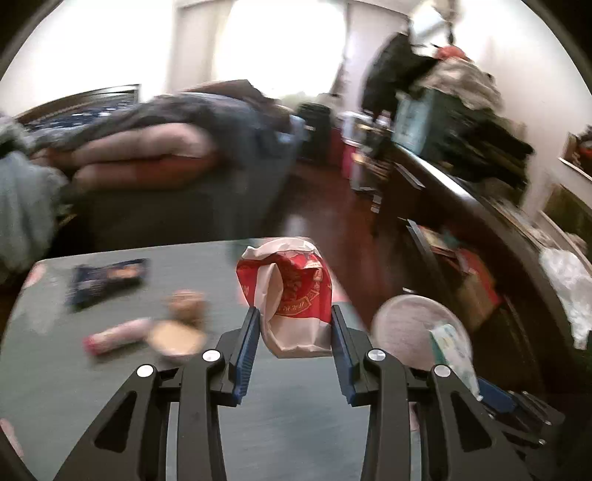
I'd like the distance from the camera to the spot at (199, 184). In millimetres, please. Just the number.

501

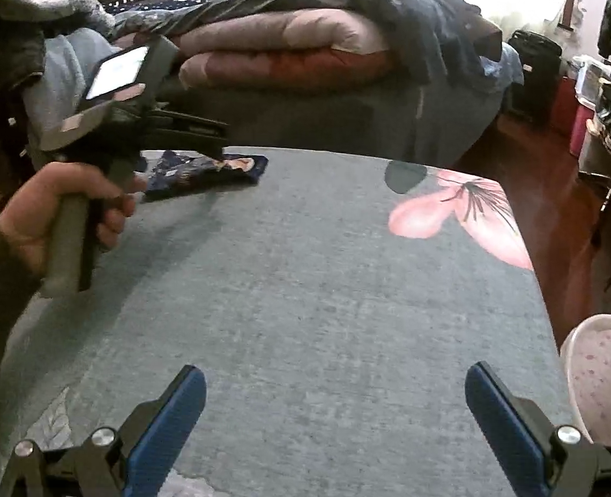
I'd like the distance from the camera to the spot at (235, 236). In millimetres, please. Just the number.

273

